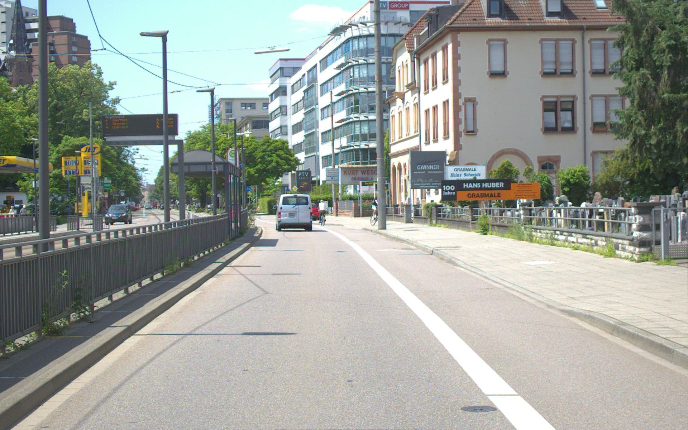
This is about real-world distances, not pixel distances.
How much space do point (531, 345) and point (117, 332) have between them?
14.2 ft

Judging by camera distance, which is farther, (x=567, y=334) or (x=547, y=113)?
(x=547, y=113)

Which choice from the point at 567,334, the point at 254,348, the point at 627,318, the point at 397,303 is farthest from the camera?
the point at 397,303

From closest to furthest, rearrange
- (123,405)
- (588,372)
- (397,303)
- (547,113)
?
(123,405) < (588,372) < (397,303) < (547,113)

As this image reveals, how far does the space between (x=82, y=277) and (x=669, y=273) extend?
12703mm

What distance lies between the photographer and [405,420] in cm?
830

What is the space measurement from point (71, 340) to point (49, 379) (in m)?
2.80

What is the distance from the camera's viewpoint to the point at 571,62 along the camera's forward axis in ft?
238

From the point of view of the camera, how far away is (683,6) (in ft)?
112

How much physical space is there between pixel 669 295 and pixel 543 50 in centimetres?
5570

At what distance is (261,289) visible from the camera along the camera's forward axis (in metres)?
21.4

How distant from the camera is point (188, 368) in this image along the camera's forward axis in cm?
1065

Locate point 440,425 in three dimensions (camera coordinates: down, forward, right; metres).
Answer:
(1.40, 8.06, 0.65)

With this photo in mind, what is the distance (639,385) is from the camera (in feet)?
32.7

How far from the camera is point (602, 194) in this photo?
60.3 meters

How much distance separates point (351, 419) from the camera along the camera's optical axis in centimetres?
837

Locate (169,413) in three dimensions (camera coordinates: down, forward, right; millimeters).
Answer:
(1379, 8406, -1178)

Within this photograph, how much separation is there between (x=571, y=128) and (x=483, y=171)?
5.83 metres

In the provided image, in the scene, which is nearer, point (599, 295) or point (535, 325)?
point (535, 325)

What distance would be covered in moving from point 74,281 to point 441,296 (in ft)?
25.3

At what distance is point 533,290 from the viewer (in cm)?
2071

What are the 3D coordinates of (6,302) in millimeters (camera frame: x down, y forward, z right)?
(783, 10583, -2890)

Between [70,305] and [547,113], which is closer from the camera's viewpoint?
[70,305]
